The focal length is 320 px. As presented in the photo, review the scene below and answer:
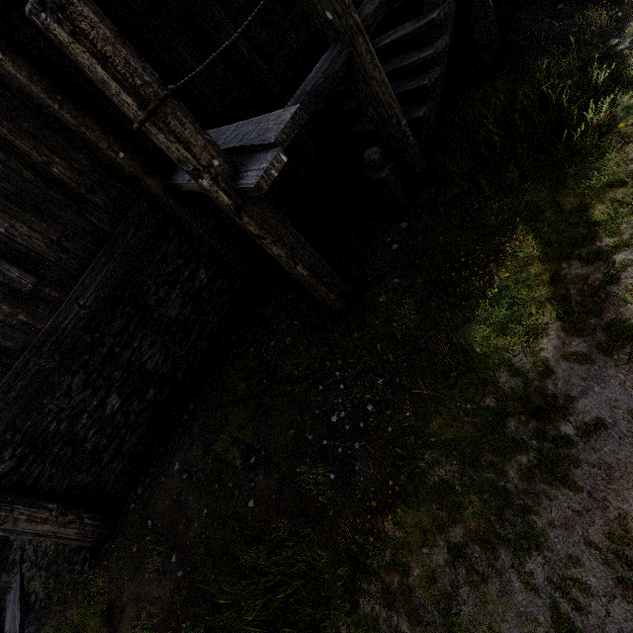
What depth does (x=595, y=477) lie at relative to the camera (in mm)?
2236

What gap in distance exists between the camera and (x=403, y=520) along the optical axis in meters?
2.69

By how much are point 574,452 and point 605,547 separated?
575mm

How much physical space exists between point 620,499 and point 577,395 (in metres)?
0.72

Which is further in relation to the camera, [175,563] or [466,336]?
[175,563]

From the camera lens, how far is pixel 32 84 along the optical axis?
12.1 ft

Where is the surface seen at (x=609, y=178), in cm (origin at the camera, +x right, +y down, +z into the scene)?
(294, -138, 317)

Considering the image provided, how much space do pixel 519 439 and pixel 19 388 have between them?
5988 mm

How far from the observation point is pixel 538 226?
136 inches

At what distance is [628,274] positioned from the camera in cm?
265

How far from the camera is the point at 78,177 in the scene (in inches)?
167

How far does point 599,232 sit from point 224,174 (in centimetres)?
364

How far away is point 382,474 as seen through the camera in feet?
10.7

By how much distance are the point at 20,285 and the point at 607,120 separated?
7328mm

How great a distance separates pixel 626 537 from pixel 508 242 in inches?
109

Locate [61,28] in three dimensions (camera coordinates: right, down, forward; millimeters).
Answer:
(-1866, -2112, 2318)

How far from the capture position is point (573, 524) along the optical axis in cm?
220

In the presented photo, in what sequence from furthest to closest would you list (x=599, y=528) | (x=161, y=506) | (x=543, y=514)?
1. (x=161, y=506)
2. (x=543, y=514)
3. (x=599, y=528)

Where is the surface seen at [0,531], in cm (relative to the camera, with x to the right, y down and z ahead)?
(-439, 299, 439)

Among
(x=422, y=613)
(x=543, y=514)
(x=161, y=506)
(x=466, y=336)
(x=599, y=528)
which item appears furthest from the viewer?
(x=161, y=506)

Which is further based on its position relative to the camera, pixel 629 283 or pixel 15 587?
pixel 15 587

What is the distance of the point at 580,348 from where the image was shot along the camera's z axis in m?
2.62
